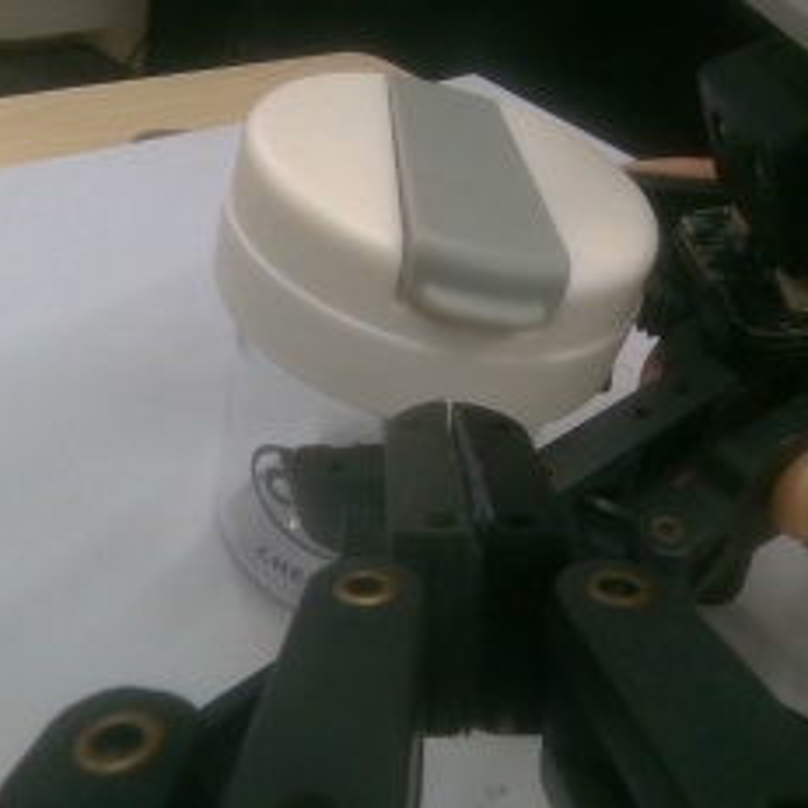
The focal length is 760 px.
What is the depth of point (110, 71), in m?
2.00
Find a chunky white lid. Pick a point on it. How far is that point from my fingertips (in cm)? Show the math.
Where the fingertips would meet: pixel (443, 463), depth ≈ 11.2 cm
Chunky white lid: pixel (397, 341), depth ≈ 11.8 cm
Forward = object depth − fingertip depth = 11.8 − 11.2 = 0.6 cm
Right of the fingertips ≈ -0.7 cm
Down from the fingertips ≈ -1.9 cm
Distance = √(forward² + right² + down²) = √(0.6² + (-0.7)² + (-1.9)²) = 2.1 cm
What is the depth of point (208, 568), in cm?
20.0
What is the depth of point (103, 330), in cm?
25.7
